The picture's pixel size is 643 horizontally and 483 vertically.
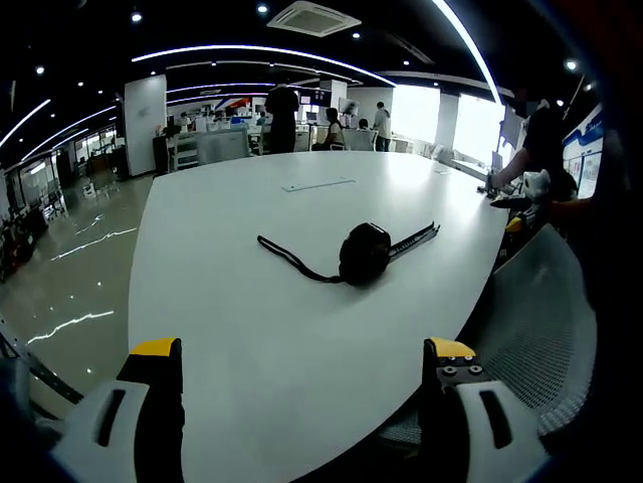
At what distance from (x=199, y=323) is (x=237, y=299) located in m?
0.067

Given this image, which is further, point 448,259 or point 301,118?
point 301,118

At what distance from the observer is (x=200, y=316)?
9.92 inches

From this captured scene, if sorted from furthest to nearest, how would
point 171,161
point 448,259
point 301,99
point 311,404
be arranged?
point 301,99 > point 171,161 > point 448,259 > point 311,404

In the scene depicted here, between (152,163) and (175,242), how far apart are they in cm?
515.2

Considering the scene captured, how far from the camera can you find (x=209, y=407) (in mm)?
154

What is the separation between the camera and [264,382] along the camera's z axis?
7.49 inches

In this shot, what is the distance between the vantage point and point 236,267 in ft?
1.125

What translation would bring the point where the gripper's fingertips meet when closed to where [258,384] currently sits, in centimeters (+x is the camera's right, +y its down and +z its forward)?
(-5.9, 9.2, 7.2)

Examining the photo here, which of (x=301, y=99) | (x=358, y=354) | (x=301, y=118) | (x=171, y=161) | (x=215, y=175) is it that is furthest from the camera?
(x=301, y=118)

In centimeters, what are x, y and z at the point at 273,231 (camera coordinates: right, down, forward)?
(-7.7, -2.7, 44.2)

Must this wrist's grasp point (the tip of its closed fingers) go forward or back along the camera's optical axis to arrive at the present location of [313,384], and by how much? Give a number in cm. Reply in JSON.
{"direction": "forward", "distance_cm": 7.8}

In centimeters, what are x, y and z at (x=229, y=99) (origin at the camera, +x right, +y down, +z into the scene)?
(-252.8, -453.8, 513.6)

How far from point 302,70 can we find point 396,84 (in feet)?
9.356

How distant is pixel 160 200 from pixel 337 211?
1.907 feet

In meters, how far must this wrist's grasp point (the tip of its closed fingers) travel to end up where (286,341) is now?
0.139

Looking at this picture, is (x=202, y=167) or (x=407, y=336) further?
(x=202, y=167)

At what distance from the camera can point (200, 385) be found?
6.79 inches

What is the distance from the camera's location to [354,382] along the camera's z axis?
7.69 inches

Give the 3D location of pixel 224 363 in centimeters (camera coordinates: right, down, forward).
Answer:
(-9.9, 13.7, 20.2)

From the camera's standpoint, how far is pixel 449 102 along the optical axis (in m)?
3.646

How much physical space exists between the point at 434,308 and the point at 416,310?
35 millimetres

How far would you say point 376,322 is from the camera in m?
0.266

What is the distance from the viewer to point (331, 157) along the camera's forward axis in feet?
3.866

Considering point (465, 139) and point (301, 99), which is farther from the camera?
point (465, 139)

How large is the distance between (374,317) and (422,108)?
638.2 cm

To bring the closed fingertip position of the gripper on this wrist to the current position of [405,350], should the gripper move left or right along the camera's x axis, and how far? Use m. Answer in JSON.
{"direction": "right", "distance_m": 0.118}
